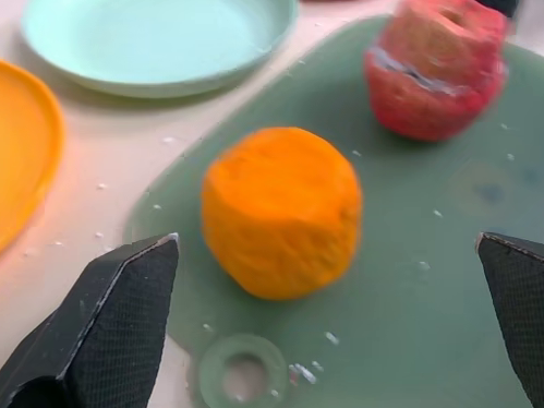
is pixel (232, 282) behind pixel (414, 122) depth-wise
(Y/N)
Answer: N
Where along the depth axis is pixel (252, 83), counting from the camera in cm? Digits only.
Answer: 29.0
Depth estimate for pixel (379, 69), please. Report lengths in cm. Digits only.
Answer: 22.5
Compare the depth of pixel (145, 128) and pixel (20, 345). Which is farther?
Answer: pixel (145, 128)
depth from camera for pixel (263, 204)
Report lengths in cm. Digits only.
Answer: 15.4
